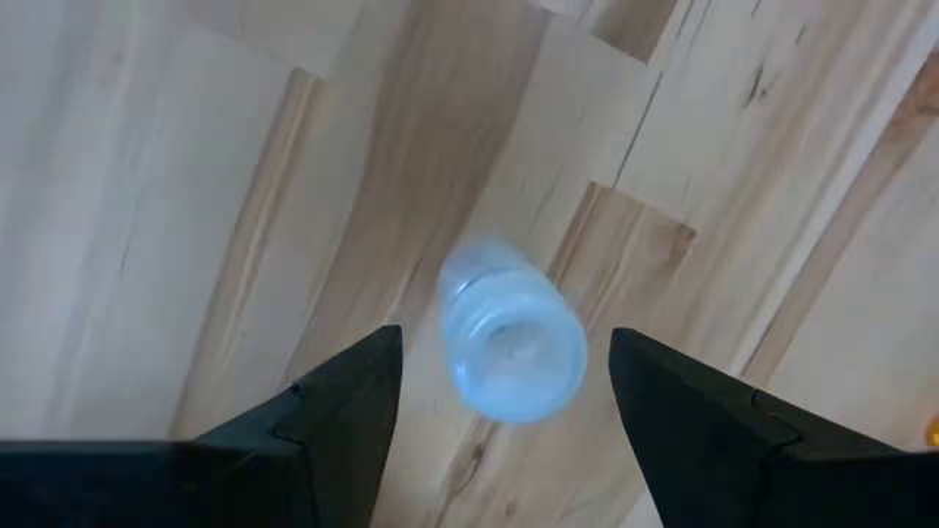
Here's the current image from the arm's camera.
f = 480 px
(1) Would you say the small white bottle at pixel x=514, y=330 is wider than 19 mm?
Solution: yes
